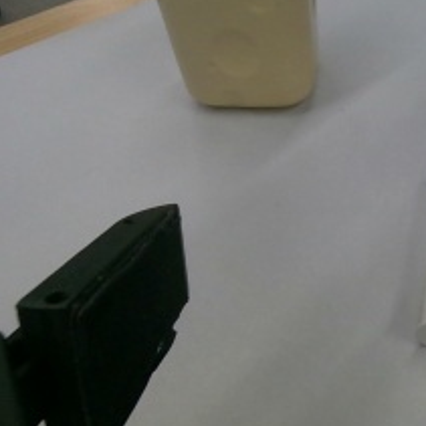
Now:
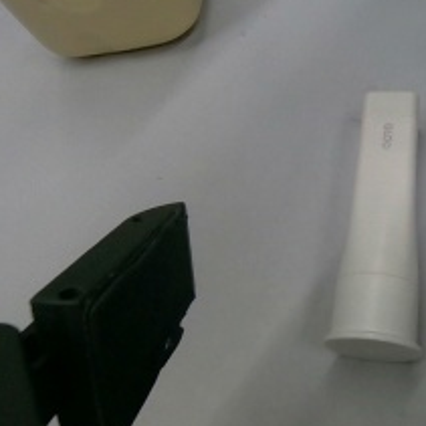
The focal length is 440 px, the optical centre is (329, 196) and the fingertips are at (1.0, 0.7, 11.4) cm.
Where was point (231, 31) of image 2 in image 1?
[332, 106]
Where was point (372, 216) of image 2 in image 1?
out of view
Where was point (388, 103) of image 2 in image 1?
out of view
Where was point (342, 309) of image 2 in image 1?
out of view
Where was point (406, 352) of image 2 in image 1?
out of view
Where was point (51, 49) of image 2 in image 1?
[194, 96]
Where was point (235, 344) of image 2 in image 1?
[339, 331]
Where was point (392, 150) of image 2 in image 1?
out of view
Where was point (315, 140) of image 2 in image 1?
[399, 195]
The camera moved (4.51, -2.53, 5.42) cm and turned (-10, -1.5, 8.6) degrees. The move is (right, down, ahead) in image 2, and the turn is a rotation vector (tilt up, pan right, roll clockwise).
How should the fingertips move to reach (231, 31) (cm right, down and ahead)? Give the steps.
Same point in image 1: (332, 106)
Lens distortion: small
Without the rotation = (332, 106) rotated by (10, 1.5, -8.6) degrees = (324, 22)
Disparity in x = 324 - 231 = 93 px
Pixels from centre = 324 - 329 = -5 px
Depth = (focal length · move right - pixels from centre · move ahead) / disparity = (440 · 4.51 - (-5) · 5.42) / 93 = (1984.4 - (-27.1)) / 93 = 2011.5 / 93 = 21.6 cm
Right of the camera = (x - centre x) · depth / focal length = (231 - 329) · 21.6 / 440 = -4.8 cm
Down from the camera = (y - centre y) · depth / focal length = (31 - 196) · 21.6 / 440 = -8.1 cm
From the fingertips = (right, down, depth) - fingertips = (-4.8, -8.1, 21.6) - (1.0, 0.7, 11.4) = (-5.8, -8.8, 10.2) cm
Between the fingers? no
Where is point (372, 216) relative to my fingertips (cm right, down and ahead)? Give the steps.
Same point in image 1: out of view, so can't triangulate
Depth ≈ 13.1 cm
Right of the camera = (x - centre x) · depth / focal length = (372 - 329) · 13.1 / 440 = 1.3 cm
Down from the camera = (y - centre y) · depth / focal length = (216 - 196) · 13.1 / 440 = 0.6 cm
From the fingertips = (right, down, depth) - fingertips = (1.3, 0.6, 13.1) - (1.0, 0.7, 11.4) = (0.3, -0.1, 1.7) cm
Between the fingers? no
